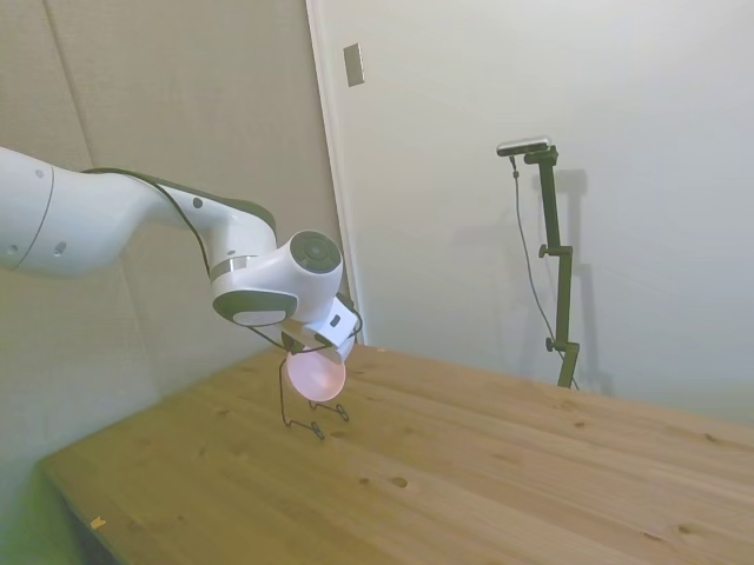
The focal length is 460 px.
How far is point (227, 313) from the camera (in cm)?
60.4
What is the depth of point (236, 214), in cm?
63.6
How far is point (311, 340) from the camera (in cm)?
77.8
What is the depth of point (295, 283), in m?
0.60
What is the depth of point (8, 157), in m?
0.41
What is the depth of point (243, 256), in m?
0.61
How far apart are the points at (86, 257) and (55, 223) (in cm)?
4.2
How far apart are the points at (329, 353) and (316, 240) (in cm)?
24.3
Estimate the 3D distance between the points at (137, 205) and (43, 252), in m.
0.11
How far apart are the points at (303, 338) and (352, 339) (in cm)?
8.9
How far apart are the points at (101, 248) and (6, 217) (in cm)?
7.9
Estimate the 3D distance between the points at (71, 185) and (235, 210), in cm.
22.3
